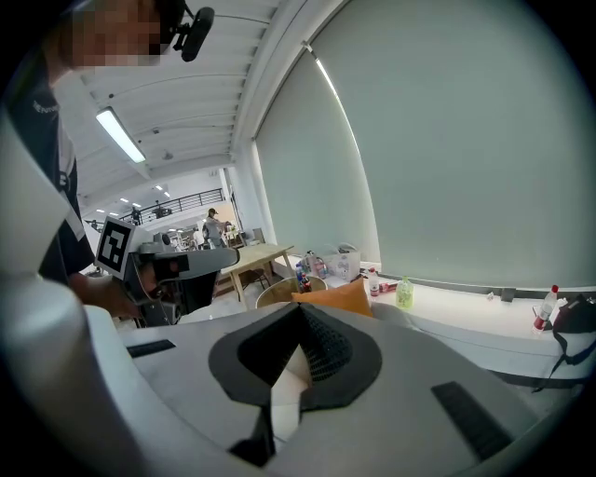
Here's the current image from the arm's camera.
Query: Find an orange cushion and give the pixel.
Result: (340, 299)
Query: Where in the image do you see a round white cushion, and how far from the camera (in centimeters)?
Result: Not in the image
